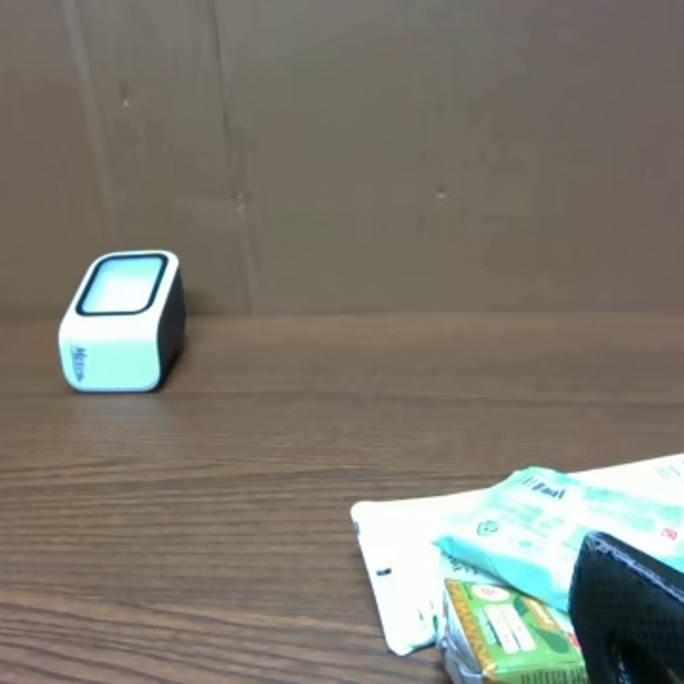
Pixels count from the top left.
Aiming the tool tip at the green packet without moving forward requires 3.4 in right and 4.8 in down.
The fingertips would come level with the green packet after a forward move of 3.4 in.
